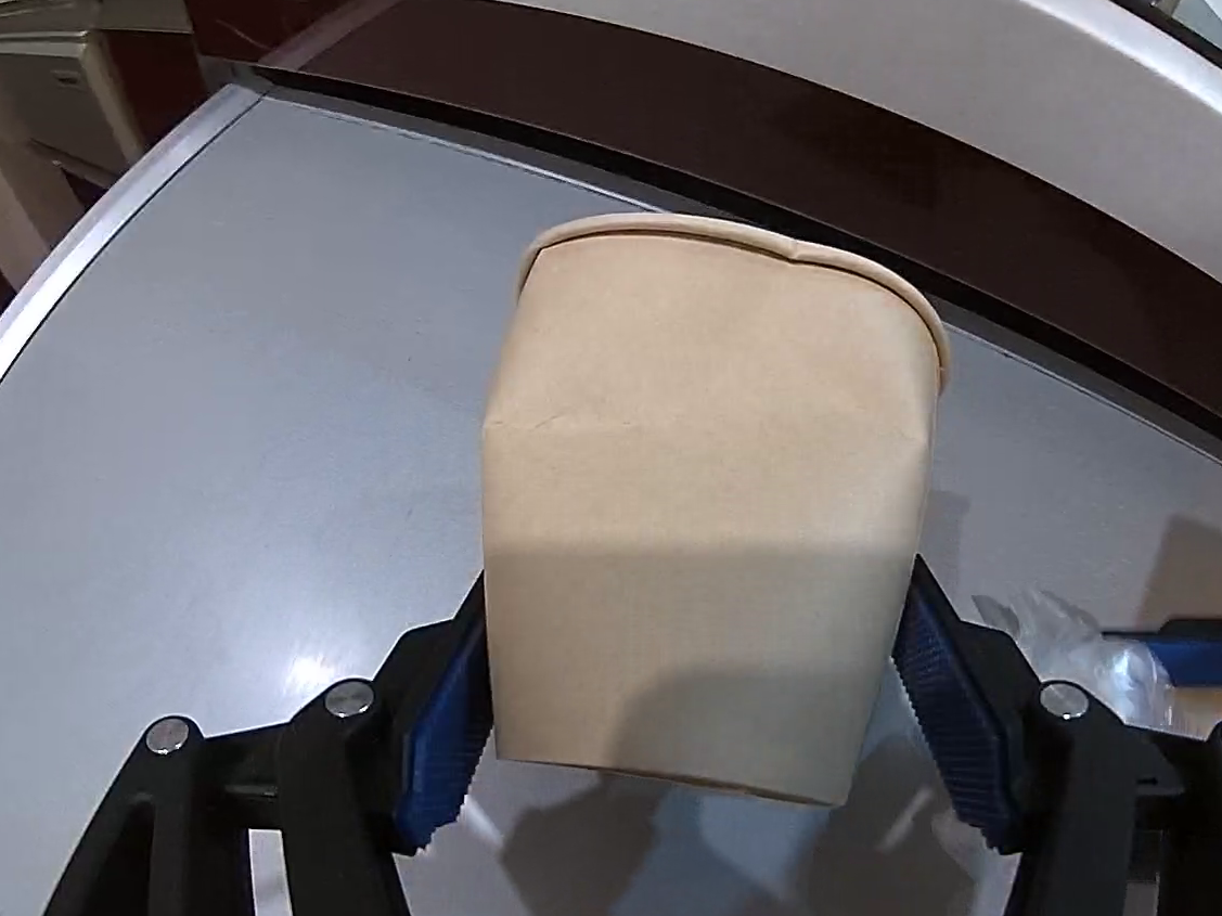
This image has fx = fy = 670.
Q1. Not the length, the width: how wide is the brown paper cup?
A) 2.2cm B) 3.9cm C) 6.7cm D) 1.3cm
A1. C

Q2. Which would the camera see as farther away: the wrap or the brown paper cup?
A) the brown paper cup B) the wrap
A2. B

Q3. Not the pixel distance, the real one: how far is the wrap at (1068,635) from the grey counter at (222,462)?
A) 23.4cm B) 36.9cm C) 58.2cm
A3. A

